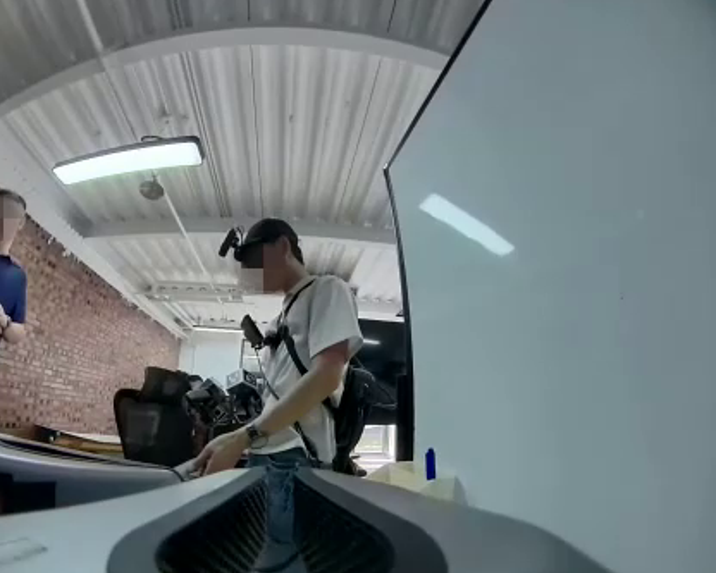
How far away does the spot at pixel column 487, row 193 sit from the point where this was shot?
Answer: Its depth is about 40.5 centimetres.
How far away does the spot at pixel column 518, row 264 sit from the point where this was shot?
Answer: Its depth is about 33.8 centimetres.
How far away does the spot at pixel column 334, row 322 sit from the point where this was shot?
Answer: Its depth is about 64.3 centimetres.
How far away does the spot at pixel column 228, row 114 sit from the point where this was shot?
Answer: Its depth is about 158.0 centimetres.
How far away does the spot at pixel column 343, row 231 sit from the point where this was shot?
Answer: Its depth is about 274.9 centimetres.
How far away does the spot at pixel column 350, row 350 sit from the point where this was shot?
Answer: Its depth is about 62.7 centimetres.
